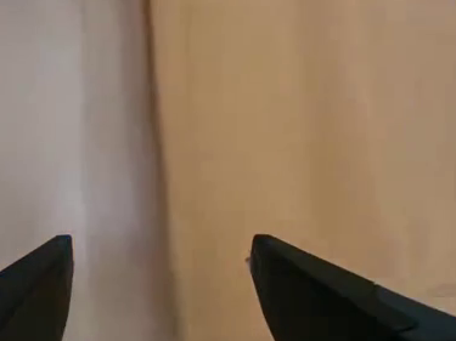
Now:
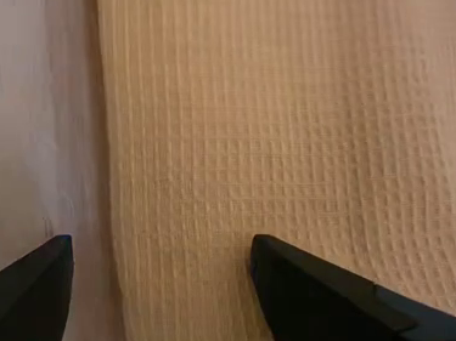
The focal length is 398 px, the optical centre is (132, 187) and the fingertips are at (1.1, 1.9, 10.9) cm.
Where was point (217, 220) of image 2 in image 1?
[231, 223]
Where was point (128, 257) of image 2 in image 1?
[178, 249]
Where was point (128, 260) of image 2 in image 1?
[178, 250]
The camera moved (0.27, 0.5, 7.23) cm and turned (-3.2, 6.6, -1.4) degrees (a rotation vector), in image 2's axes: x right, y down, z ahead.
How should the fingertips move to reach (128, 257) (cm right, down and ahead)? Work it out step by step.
Same point in image 1: (178, 249)
Lens distortion: too large to triangulate
Depth by eye ≈ 11.8 cm
Right of the camera = (x - centre x) × depth / focal length = (128 - 132) × 11.8 / 398 = -0.1 cm
Down from the camera = (y - centre y) × depth / focal length = (257 - 187) × 11.8 / 398 = 2.1 cm
Offset = (right, down, depth) - fingertips = (-0.1, 2.1, 11.8) - (1.1, 1.9, 10.9) = (-1.2, 0.2, 0.9) cm
Would the fingertips close on that exact spot? maybe
